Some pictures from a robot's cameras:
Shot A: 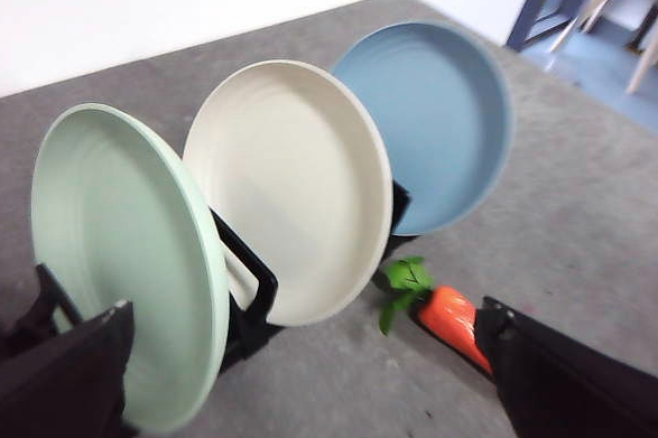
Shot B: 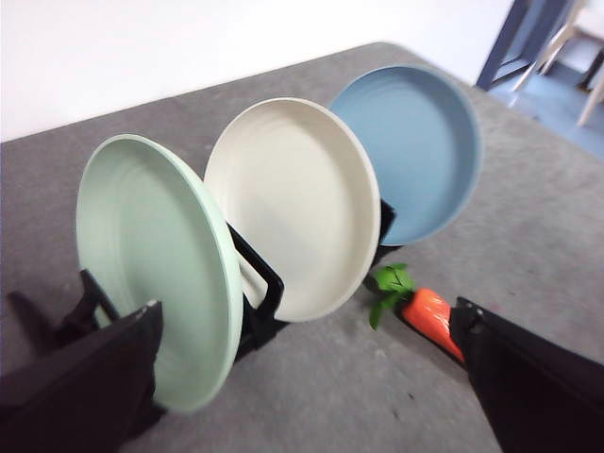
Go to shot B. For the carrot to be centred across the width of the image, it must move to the left.
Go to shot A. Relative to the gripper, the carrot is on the right.
